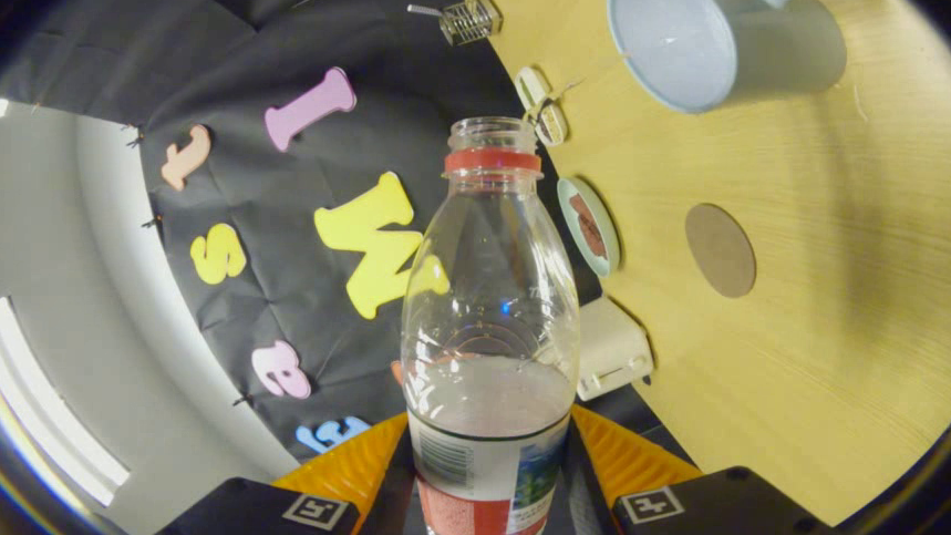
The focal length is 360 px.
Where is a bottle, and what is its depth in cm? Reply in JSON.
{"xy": [490, 299], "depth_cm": 9.8}
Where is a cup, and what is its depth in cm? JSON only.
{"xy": [707, 67], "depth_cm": 13.7}
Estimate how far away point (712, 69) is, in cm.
13.5
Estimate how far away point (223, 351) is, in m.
1.136
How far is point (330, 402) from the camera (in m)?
1.101
